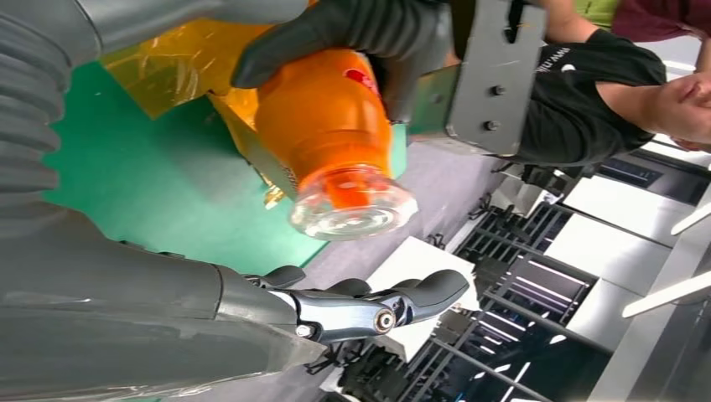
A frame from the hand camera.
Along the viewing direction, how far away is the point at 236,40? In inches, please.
Depth: 10.2 in.

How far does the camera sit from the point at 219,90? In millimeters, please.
It's roughly 268 mm from the lens.

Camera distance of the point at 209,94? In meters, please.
Around 0.255 m.

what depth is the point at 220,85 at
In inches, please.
It's roughly 10.5 in from the lens.

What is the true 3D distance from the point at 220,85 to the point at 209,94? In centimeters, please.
Best guess: 1.6 cm.

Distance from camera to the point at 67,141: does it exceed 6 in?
yes

